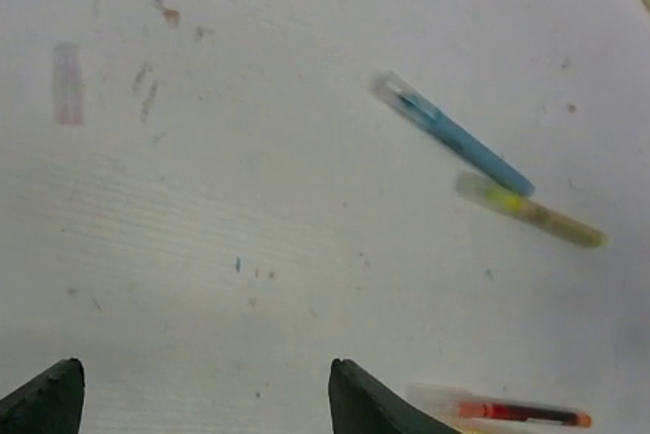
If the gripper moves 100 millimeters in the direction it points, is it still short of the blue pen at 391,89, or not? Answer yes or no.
yes
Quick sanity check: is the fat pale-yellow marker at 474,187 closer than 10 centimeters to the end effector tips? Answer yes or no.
no
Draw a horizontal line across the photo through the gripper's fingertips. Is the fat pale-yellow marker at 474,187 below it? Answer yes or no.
no
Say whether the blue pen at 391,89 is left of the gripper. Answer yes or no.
no
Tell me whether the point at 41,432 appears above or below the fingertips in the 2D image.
below
